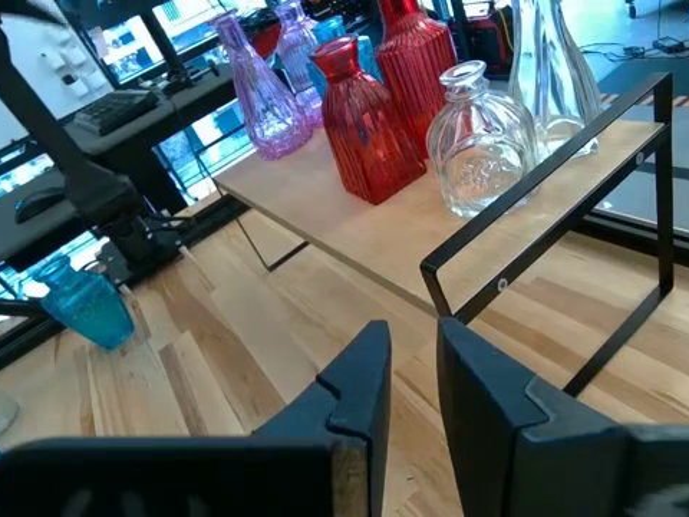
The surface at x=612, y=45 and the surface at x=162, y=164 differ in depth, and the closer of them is the surface at x=162, y=164.
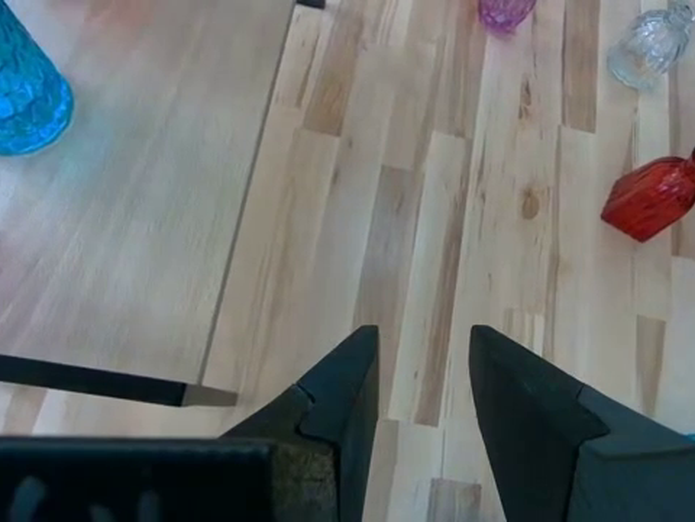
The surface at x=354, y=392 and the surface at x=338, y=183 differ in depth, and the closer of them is the surface at x=354, y=392.
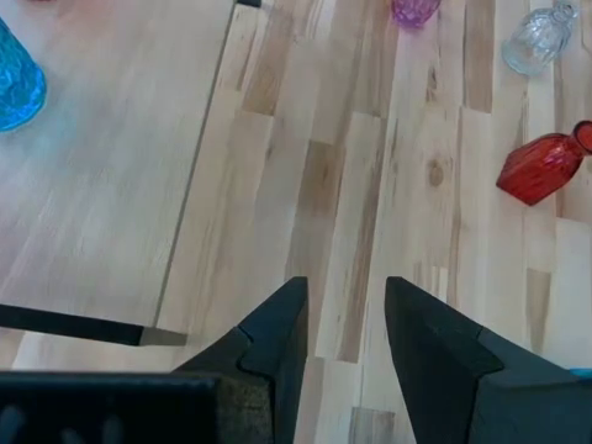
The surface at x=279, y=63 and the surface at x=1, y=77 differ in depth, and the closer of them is the surface at x=1, y=77.
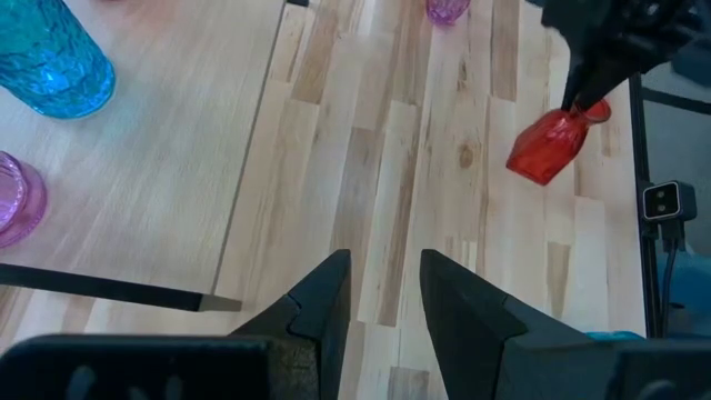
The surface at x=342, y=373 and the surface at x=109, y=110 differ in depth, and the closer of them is the surface at x=109, y=110.
